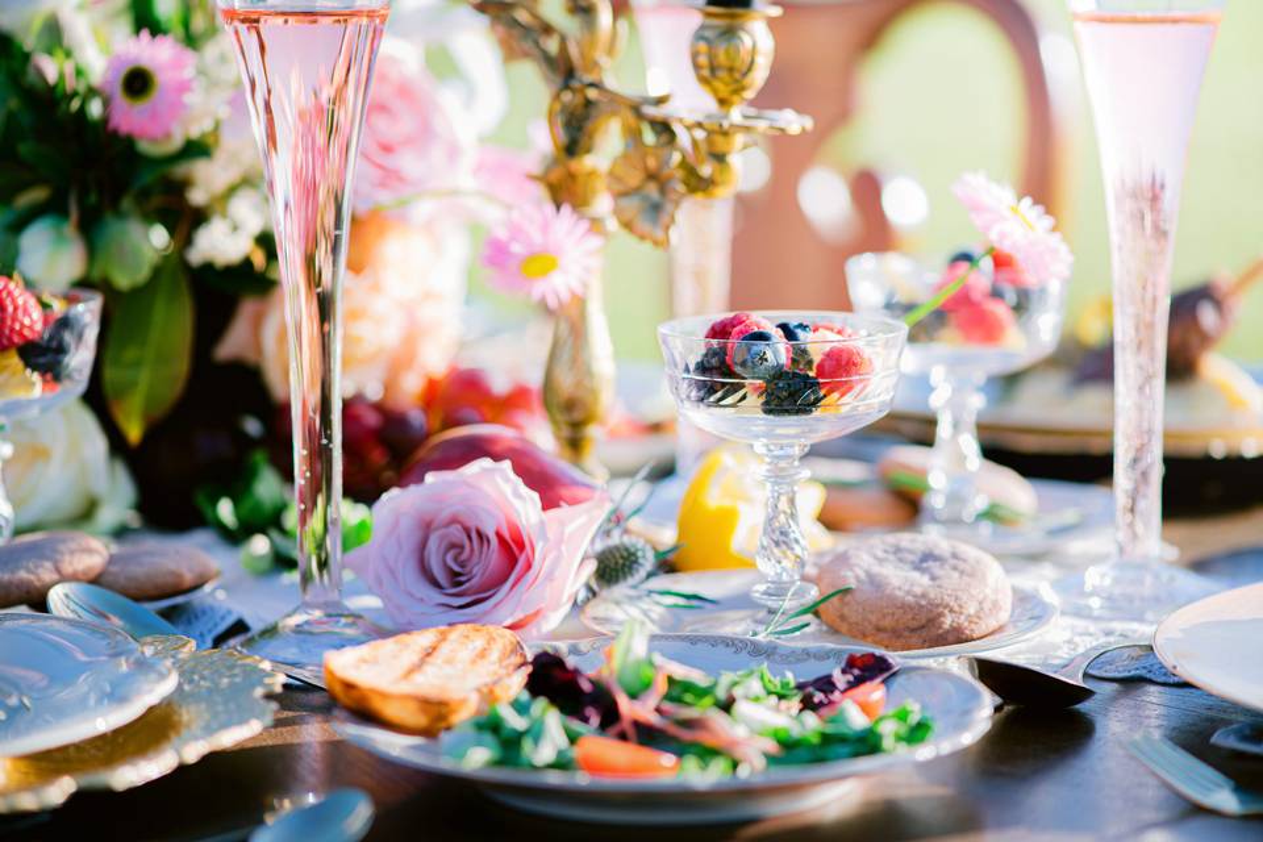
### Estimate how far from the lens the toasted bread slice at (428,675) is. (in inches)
36.2

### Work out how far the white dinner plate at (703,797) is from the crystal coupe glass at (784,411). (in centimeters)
23.1

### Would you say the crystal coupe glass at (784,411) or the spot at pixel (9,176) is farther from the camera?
spot at pixel (9,176)

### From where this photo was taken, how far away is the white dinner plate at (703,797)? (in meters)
0.848

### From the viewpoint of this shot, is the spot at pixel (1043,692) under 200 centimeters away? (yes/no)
yes

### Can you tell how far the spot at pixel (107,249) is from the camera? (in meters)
1.308

